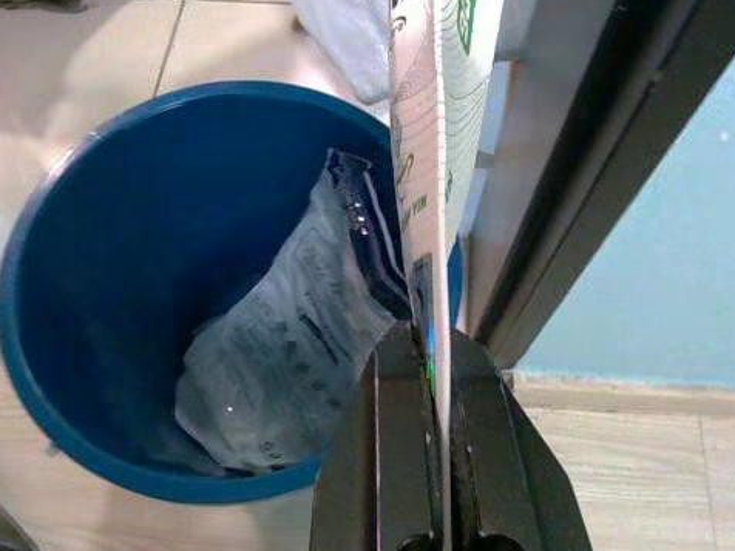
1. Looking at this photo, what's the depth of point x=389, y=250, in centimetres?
around 44.4 centimetres
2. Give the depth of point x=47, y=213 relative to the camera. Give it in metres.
around 0.421 metres
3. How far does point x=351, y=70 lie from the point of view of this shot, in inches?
around 24.2 inches
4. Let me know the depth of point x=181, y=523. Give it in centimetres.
around 62.2 centimetres
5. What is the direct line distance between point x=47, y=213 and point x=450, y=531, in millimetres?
around 420 millimetres
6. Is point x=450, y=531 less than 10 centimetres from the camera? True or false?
true
